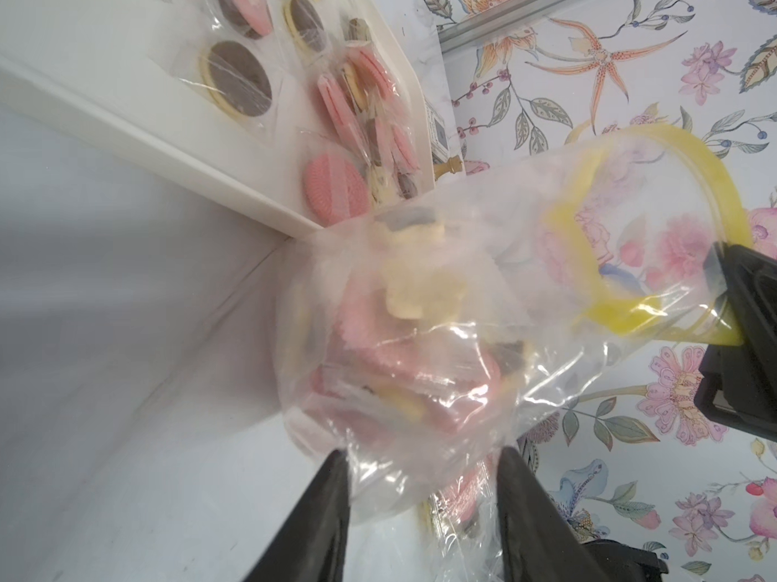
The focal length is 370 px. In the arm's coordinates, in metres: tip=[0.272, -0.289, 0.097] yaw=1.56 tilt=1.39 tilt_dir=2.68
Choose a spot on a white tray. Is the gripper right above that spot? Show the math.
White tray: at (42, 45)
Going straight down, the gripper lands at: (188, 487)
Gap right in the image ≈ -0.093 m
Gap up in the image ≈ 0.090 m
Image right, in the arm's axes = (cos(yaw), sin(yaw)) = (cos(1.56), sin(1.56)) = (0.011, 1.000)
Image up, in the arm's axes = (-sin(yaw), cos(yaw)) = (-1.000, 0.011)
Move = gap right × image right + gap up × image up = -0.093 × (0.011, 1.000) + 0.090 × (-1.000, 0.011) = (-0.091, -0.092) m
Goal = tip + move = (0.272, -0.289) + (-0.091, -0.092) = (0.181, -0.381) m
Distance to move = √((-0.091)² + (-0.092)²) = 0.129 m
Lined up (within 0.02 m)? 0.129 ≥ 0.02, so no
